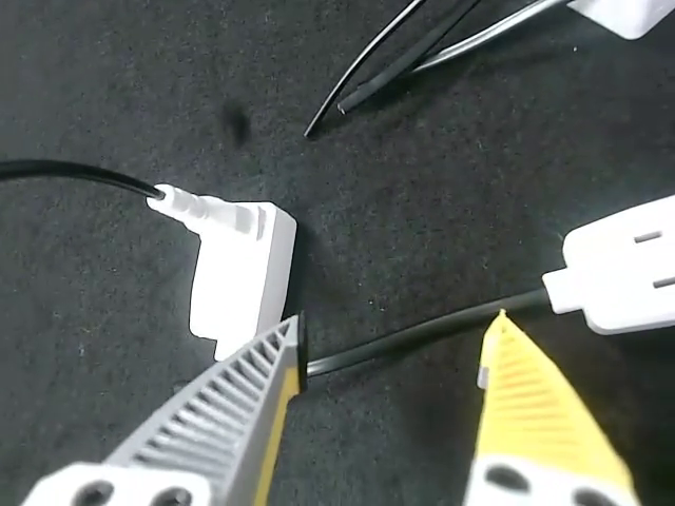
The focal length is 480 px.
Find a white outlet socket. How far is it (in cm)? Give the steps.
Pixel: (623, 279)
Edges: (608, 216), (608, 334)
Apparent size = 334 - 216 = 118 px
Actual size: about 3.1 cm
Depth = focal length * actual size / apparent size = 480 * 3.1 / 118 = 12.6 cm
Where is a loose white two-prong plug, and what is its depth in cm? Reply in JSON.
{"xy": [237, 270], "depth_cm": 16.1}
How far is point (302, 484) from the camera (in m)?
0.153
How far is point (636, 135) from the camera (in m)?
0.145
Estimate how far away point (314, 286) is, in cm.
17.0
